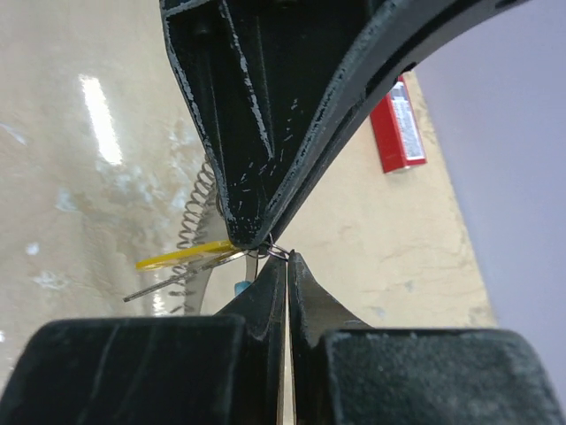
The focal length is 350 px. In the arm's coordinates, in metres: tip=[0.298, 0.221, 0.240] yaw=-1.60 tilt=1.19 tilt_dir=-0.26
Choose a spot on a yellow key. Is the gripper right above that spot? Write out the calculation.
Yellow key: at (217, 248)
Spot straight below the gripper: (170, 286)
Gap right in the image ≈ -0.029 m, after correcting for the viewing angle (in raw pixels, the point is right of the landing spot)
Gap up in the image ≈ 0.003 m
Image right, in the arm's axes = (cos(yaw), sin(yaw)) = (cos(-1.60), sin(-1.60)) = (-0.029, -1.000)
Image up, in the arm's axes = (-sin(yaw), cos(yaw)) = (1.000, -0.029)
Move = gap right × image right + gap up × image up = -0.029 × (-0.029, -1.000) + 0.003 × (1.000, -0.029) = (0.004, 0.029) m
Goal = tip + move = (0.298, 0.221) + (0.004, 0.029) = (0.302, 0.250) m
Distance to move = √(0.004² + 0.029²) = 0.029 m
Lined up (within 0.02 m)? 0.029 ≥ 0.02, so no
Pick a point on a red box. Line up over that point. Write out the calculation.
Red box: at (393, 123)
Spot straight below the gripper: (170, 286)
Gap right in the image ≈ 0.277 m
Gap up in the image ≈ 0.235 m
Image right, in the arm's axes = (cos(yaw), sin(yaw)) = (cos(-1.60), sin(-1.60)) = (-0.029, -1.000)
Image up, in the arm's axes = (-sin(yaw), cos(yaw)) = (1.000, -0.029)
Move = gap right × image right + gap up × image up = 0.277 × (-0.029, -1.000) + 0.235 × (1.000, -0.029) = (0.227, -0.284) m
Goal = tip + move = (0.298, 0.221) + (0.227, -0.284) = (0.525, -0.063) m
Distance to move = √(0.227² + (-0.284)²) = 0.364 m
Lined up before moving (within 0.02 m)? 0.364 ≥ 0.02, so no
